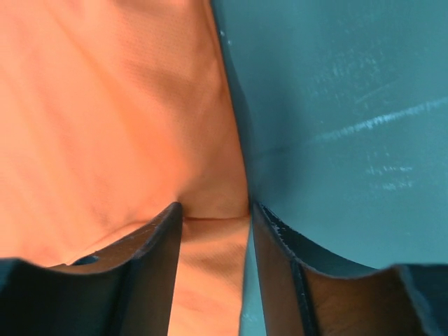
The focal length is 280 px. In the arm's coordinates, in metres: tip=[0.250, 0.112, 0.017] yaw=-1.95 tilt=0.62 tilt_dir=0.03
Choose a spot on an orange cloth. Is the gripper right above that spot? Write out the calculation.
Orange cloth: at (119, 129)
Where the gripper would land: (217, 207)
Offset right in the image ≈ -0.058 m
Offset up in the image ≈ 0.039 m
Image right, in the arm's axes = (cos(yaw), sin(yaw)) = (cos(-1.95), sin(-1.95)) = (-0.370, -0.929)
Image up, in the arm's axes = (-sin(yaw), cos(yaw)) = (0.929, -0.370)
Move = offset right × image right + offset up × image up = -0.058 × (-0.370, -0.929) + 0.039 × (0.929, -0.370) = (0.058, 0.039) m
New position = tip + move = (0.250, 0.112) + (0.058, 0.039) = (0.308, 0.151) m
Distance to move = √(0.058² + 0.039²) = 0.070 m
Lined up (within 0.02 m)? 0.070 ≥ 0.02, so no
